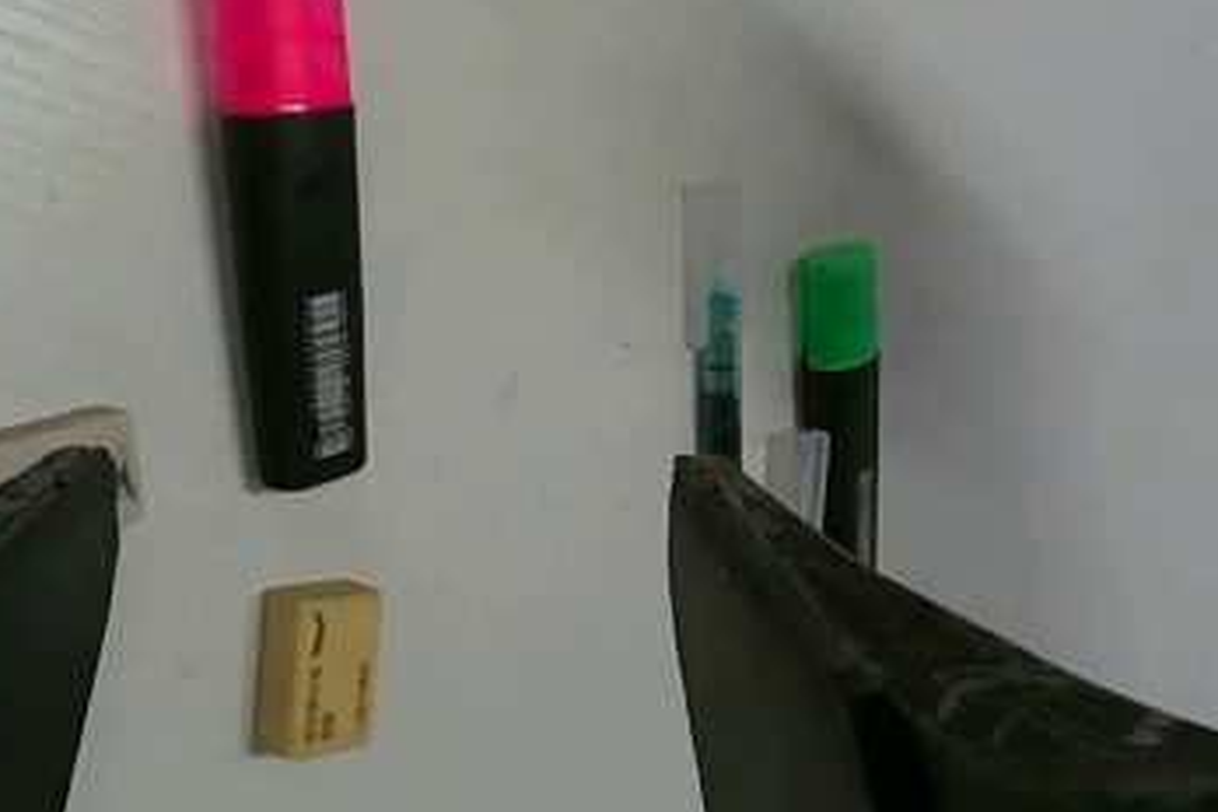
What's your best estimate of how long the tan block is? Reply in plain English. Around 35 millimetres long.
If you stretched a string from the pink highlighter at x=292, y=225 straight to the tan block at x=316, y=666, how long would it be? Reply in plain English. Somewhere around 88 millimetres.
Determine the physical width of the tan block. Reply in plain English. I'd estimate 24 millimetres.
